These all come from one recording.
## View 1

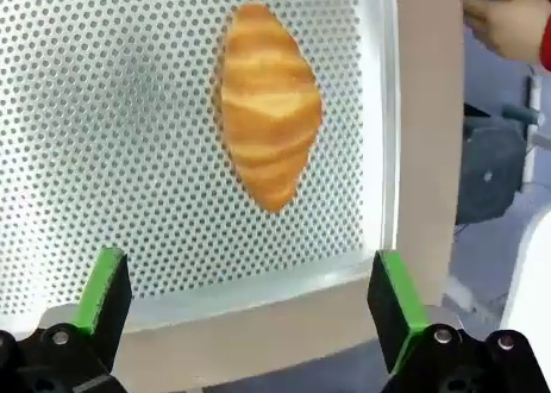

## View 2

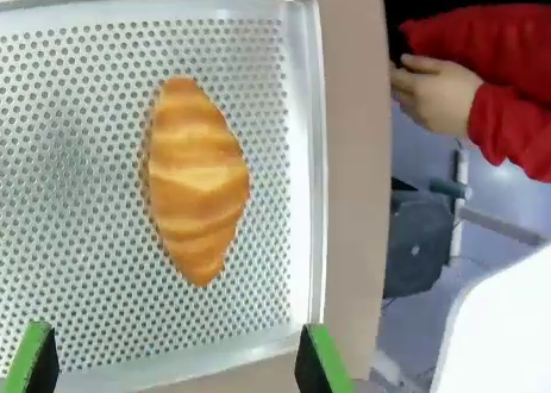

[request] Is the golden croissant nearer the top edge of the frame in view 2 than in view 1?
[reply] no
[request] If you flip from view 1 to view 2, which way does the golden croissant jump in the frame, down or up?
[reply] down
